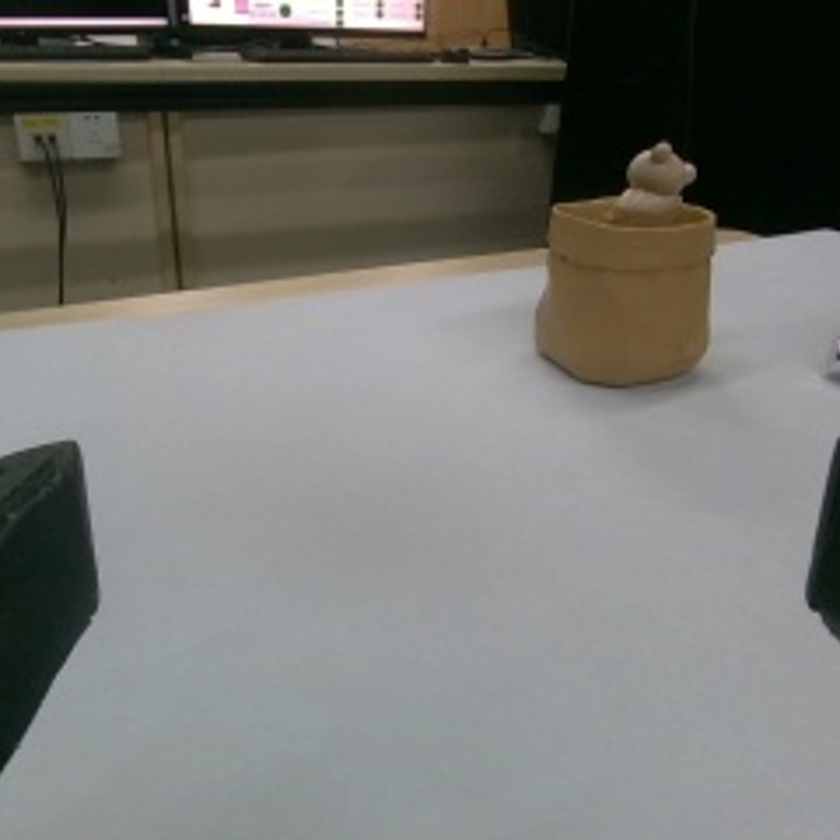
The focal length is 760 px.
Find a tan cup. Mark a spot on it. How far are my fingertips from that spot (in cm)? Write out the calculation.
Where the fingertips would meet: pixel (440, 471), depth ~ 11.4 cm
Tan cup: pixel (624, 306), depth ~ 34.7 cm
Ahead = object depth - fingertip depth = 34.7 - 11.4 = 23.3 cm
Right of the fingertips ~ 10.4 cm
Down from the fingertips ~ -6.0 cm
Total distance = sqrt(ahead**2 + right**2 + down**2) = sqrt(23.3**2 + 10.4**2 + (-6.0)**2) = 26.2 cm
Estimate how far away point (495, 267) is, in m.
0.629
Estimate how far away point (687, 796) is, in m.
0.175
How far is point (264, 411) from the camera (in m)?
0.337
